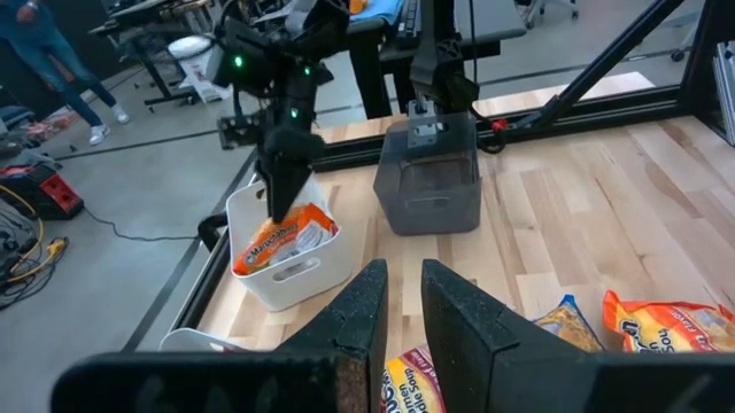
The orange packet at 307,228 lies roughly 34.6 cm from the fingertips.
